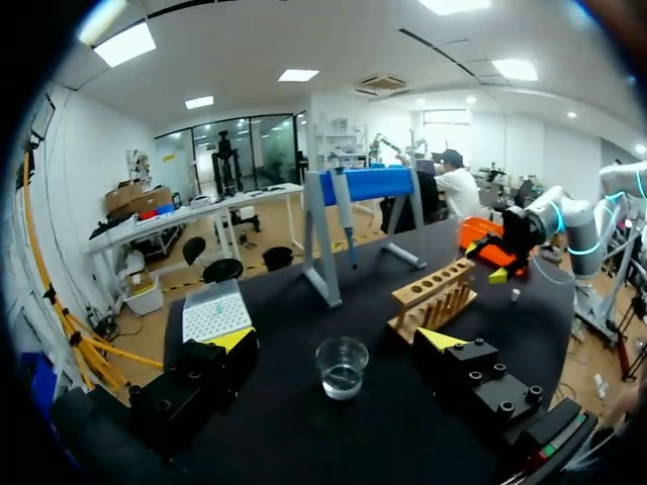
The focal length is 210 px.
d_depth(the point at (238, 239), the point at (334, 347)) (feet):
8.3
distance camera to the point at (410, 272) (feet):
1.8
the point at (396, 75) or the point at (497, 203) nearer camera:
point at (497, 203)
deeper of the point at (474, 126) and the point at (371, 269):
point at (474, 126)
